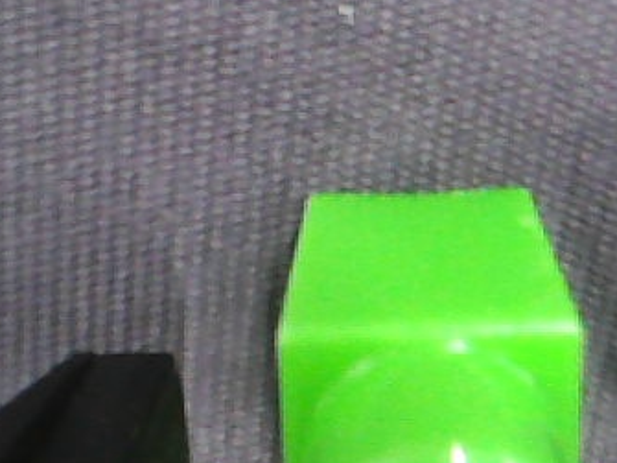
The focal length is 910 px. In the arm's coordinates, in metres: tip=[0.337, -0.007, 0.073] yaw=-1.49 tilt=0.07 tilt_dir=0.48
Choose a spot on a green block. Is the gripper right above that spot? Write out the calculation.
Green block: pixel (420, 275)
Where the gripper would land: (406, 349)
Offset right in the image: about 0.001 m
Offset up in the image: about 0.022 m
Image right, in the arm's axes = (cos(yaw), sin(yaw)) = (cos(-1.49), sin(-1.49)) = (0.081, -0.997)
Image up, in the arm's axes = (-sin(yaw), cos(yaw)) = (0.997, 0.081)
Move = offset right * image right + offset up * image up = 0.001 * (0.081, -0.997) + 0.022 * (0.997, 0.081) = (0.022, 0.001) m
Target = tip + move = (0.337, -0.007) + (0.022, 0.001) = (0.359, -0.006) m
Length of the move = sqrt(0.022^2 + 0.001^2) = 0.022 m
Lined up (within 0.02 m)? 0.022 >= 0.02, so no
